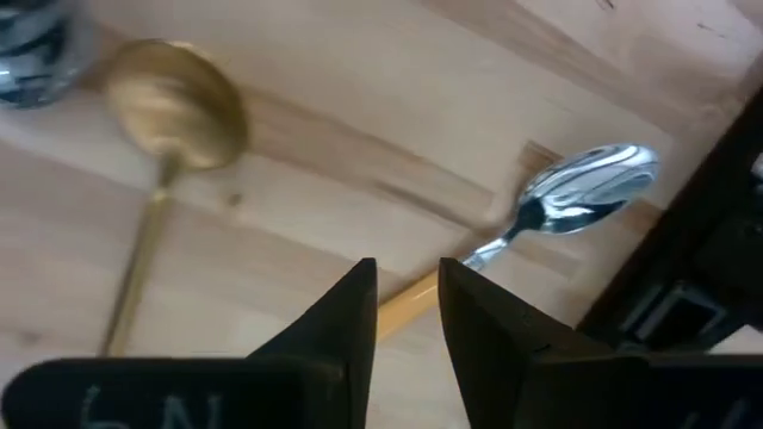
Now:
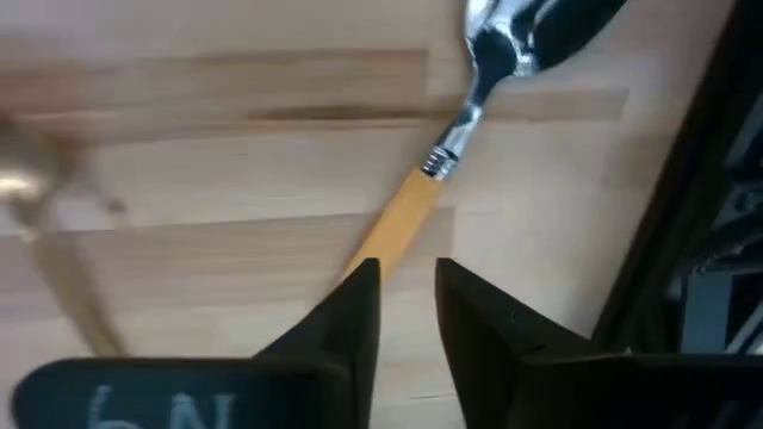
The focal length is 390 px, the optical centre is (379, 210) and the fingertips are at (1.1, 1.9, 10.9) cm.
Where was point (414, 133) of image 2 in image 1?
[460, 237]
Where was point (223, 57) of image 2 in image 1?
[384, 142]
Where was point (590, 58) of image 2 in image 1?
[572, 238]
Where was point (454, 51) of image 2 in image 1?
[508, 201]
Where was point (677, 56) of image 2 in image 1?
[610, 256]
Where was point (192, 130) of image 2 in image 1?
[332, 174]
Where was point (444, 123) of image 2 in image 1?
[483, 239]
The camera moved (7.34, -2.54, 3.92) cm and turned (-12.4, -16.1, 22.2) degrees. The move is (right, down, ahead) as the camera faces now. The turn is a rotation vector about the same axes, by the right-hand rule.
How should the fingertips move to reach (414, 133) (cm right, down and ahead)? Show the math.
Same point in image 1: (460, 237)
Lens distortion: small
Corrected for the turn = (460, 237) rotated by (12.4, 16.1, -22.2) degrees = (573, 92)
Disparity in x = 573 - 414 = 159 px
Pixels from centre = 573 - 379 = 194 px
Depth = (focal length * move right - pixels from centre * move ahead) / disparity = (390 * 7.34 - 194 * 3.92) / 159 = (2862.6 - 760.48) / 159 = 2102.12 / 159 = 13.2 cm
Right of the camera = (x - centre x) * depth / focal length = (414 - 379) * 13.2 / 390 = 1.2 cm
Down from the camera = (y - centre y) * depth / focal length = (133 - 210) * 13.2 / 390 = -2.6 cm
Offset = (right, down, depth) - fingertips = (1.2, -2.6, 13.2) - (1.1, 1.9, 10.9) = (0.1, -4.5, 2.3) cm
Between the fingers? no
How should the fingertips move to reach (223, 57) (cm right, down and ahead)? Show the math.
Same point in image 1: (384, 142)
Lens distortion: small
Corrected for the turn = (384, 142) rotated by (12.4, 16.1, -22.2) degrees = (452, 29)
Disparity in x = 452 - 223 = 229 px
Pixels from centre = 452 - 379 = 73 px
Depth = (focal length * move right - pixels from centre * move ahead) / disparity = (390 * 7.34 - 73 * 3.92) / 229 = (2862.6 - 286.16) / 229 = 2576.44 / 229 = 11.3 cm
Right of the camera = (x - centre x) * depth / focal length = (223 - 379) * 11.3 / 390 = -4.5 cm
Down from the camera = (y - centre y) * depth / focal length = (57 - 210) * 11.3 / 390 = -4.4 cm
Offset = (right, down, depth) - fingertips = (-4.5, -4.4, 11.3) - (1.1, 1.9, 10.9) = (-5.6, -6.3, 0.4) cm
Between the fingers? no
